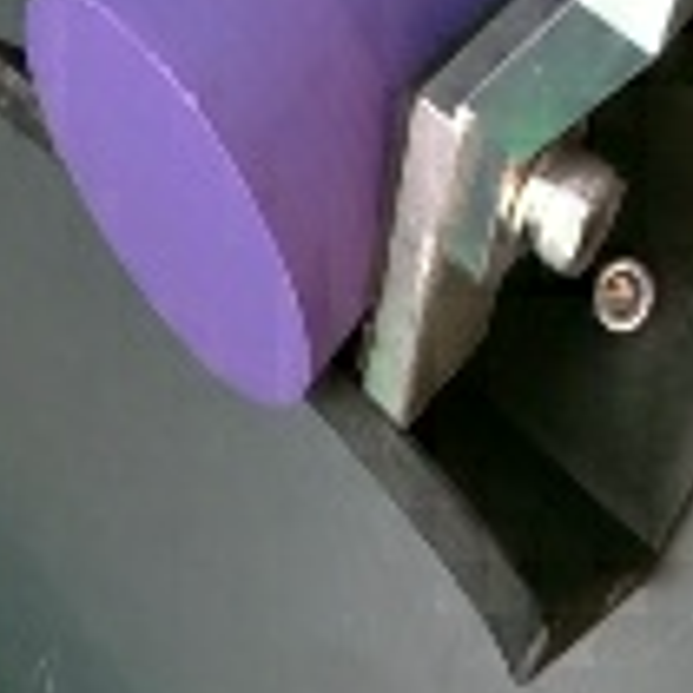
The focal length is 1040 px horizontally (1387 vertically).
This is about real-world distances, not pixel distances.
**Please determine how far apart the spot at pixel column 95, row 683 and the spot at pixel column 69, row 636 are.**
11 mm

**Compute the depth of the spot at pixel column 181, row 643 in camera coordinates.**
229 mm

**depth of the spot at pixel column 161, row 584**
232 mm

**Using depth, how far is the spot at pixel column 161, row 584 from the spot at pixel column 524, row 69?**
147 mm

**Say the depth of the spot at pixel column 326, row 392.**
152 mm

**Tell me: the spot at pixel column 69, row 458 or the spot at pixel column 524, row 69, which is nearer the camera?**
the spot at pixel column 524, row 69

